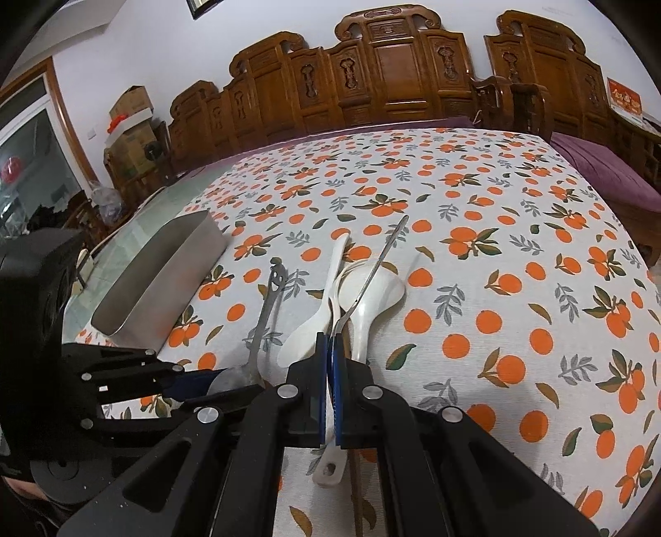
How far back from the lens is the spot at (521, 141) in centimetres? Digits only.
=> 36.5
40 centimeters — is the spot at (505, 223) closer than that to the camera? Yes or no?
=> yes
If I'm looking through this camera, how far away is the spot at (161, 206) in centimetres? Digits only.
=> 68.8
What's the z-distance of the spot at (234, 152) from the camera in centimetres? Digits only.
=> 143.4
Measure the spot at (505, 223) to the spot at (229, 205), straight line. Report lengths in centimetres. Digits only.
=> 44.4
